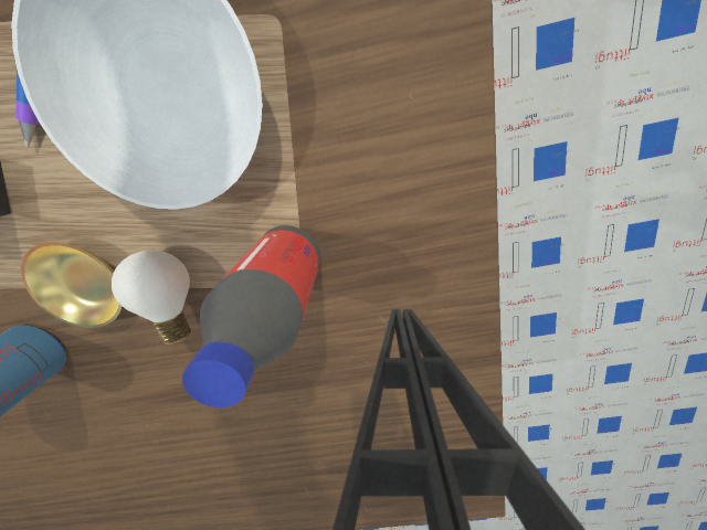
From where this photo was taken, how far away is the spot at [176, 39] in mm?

222 mm

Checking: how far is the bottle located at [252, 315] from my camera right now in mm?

166 mm

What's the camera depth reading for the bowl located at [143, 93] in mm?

237 mm

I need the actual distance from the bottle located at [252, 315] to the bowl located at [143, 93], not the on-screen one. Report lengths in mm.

206 mm

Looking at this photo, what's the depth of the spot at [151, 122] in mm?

245 mm

